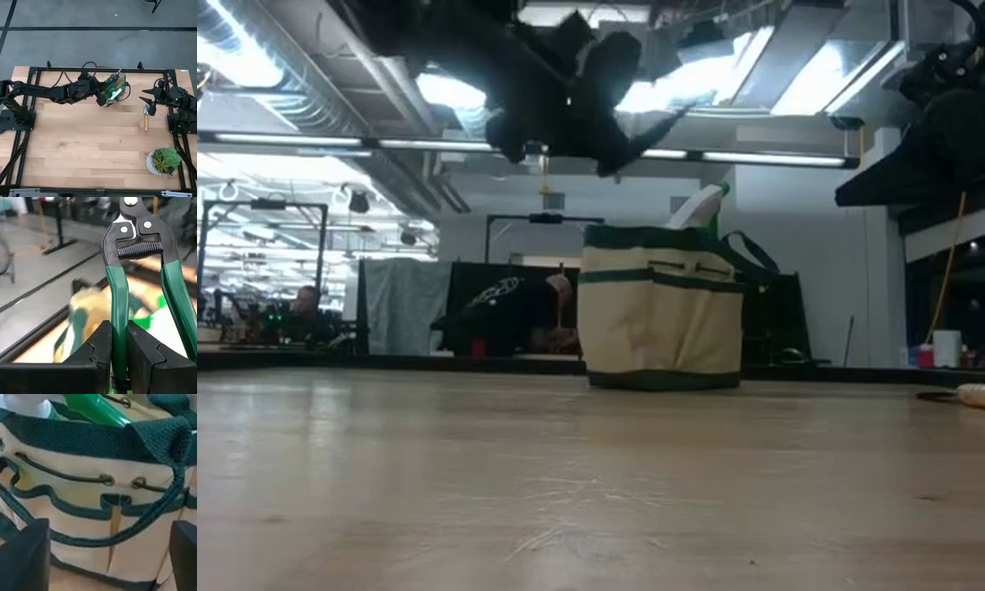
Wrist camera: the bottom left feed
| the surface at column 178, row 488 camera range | 8.4 inches |
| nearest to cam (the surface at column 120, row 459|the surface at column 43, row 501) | the surface at column 120, row 459 |
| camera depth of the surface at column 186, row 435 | 7.7 inches |
